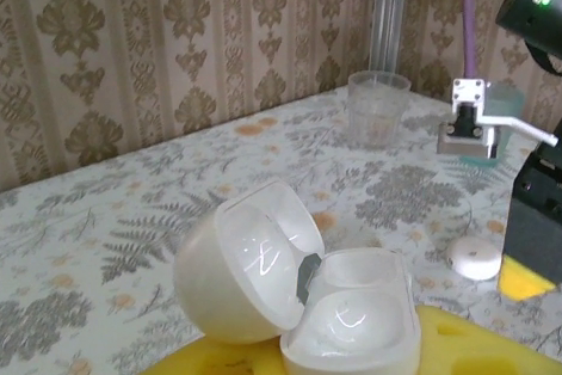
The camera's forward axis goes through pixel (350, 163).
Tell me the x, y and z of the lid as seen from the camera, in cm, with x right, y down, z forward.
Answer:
-1.4, 1.3, 6.6
